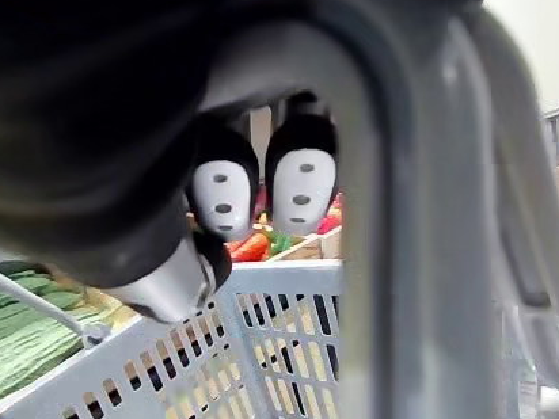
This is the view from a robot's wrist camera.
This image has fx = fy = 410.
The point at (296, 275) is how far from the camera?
About 12.1 in

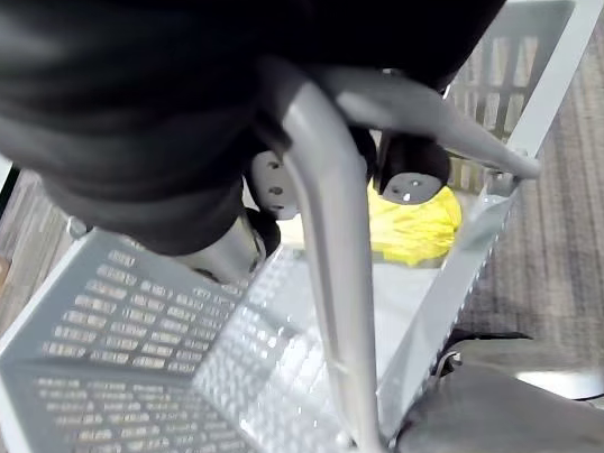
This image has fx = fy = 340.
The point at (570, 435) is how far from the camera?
About 6.5 in

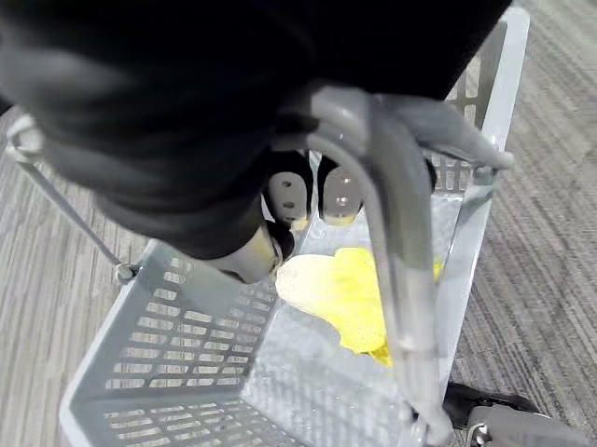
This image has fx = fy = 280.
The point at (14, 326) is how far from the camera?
About 39.6 in

